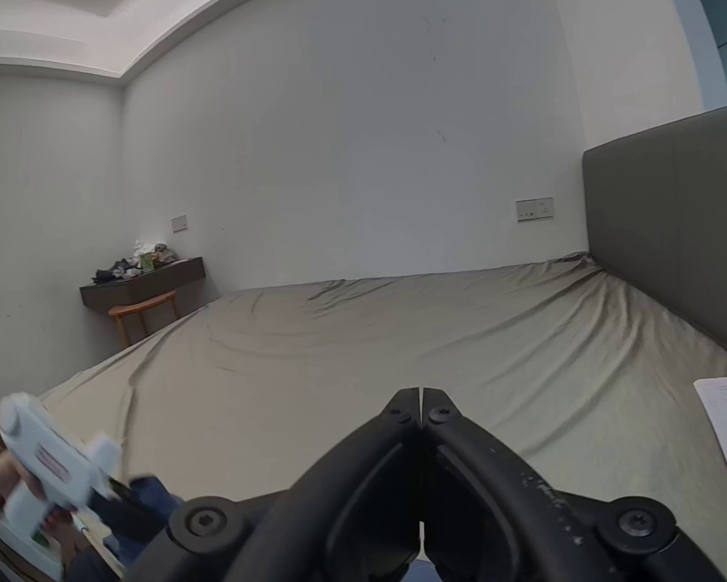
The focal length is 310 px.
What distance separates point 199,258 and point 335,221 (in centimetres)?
106.2

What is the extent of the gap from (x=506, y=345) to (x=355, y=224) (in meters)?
1.05

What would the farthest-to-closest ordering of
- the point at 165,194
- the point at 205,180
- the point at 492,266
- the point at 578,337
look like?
the point at 165,194, the point at 205,180, the point at 492,266, the point at 578,337

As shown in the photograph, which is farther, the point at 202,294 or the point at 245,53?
the point at 202,294

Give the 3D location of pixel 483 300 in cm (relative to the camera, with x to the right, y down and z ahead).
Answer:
(40.6, 3.7, 100.3)

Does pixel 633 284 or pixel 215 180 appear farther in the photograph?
pixel 215 180

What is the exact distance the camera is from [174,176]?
6.160 ft

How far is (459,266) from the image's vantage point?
56.49 inches

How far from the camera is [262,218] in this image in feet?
5.62

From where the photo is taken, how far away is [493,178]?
1258 millimetres

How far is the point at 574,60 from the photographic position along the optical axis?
90.9cm

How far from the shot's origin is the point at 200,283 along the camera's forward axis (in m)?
2.04

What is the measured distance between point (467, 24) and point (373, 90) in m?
0.58

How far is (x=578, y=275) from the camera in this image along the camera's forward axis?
1.00 m

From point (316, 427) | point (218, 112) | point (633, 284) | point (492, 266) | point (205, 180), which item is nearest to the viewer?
point (316, 427)

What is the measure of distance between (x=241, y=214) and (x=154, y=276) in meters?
0.65

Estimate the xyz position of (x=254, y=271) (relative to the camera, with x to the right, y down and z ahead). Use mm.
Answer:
(-665, -107, 1839)

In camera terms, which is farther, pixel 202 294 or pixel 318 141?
pixel 202 294

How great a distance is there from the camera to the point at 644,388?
379 mm

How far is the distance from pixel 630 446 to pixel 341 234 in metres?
1.47

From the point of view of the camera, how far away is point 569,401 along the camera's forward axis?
1.446 feet

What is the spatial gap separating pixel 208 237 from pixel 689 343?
2.33m

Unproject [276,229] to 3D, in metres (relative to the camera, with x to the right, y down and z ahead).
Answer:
(-0.500, -0.332, 1.704)
